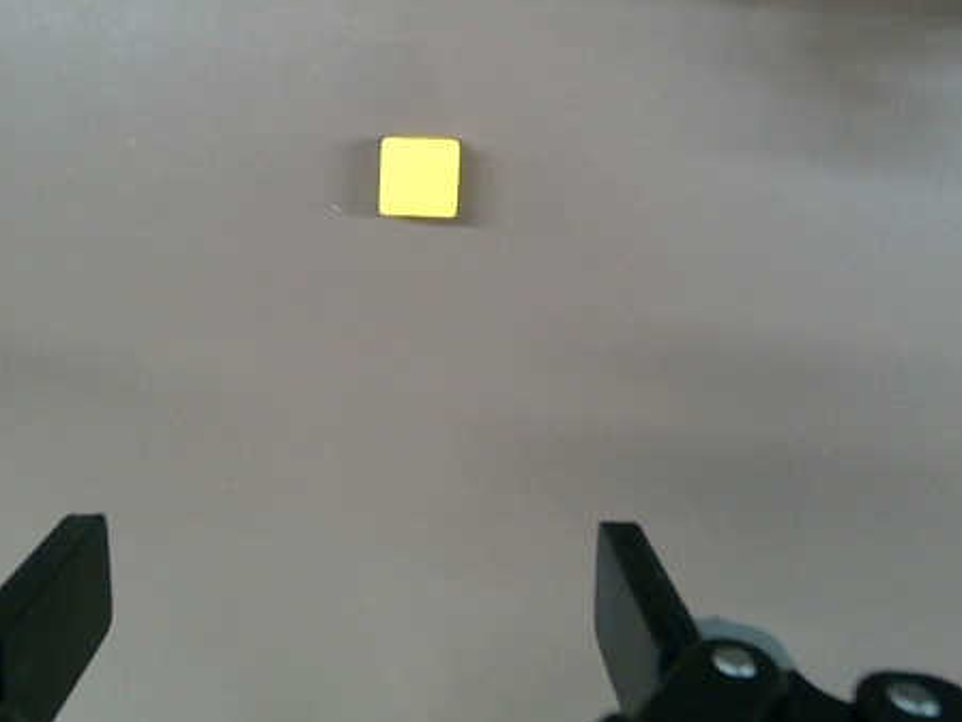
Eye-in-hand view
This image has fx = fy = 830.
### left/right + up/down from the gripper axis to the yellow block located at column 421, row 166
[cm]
right 1.8 cm / up 6.3 cm

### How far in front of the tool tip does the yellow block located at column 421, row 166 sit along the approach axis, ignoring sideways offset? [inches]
14.7 in

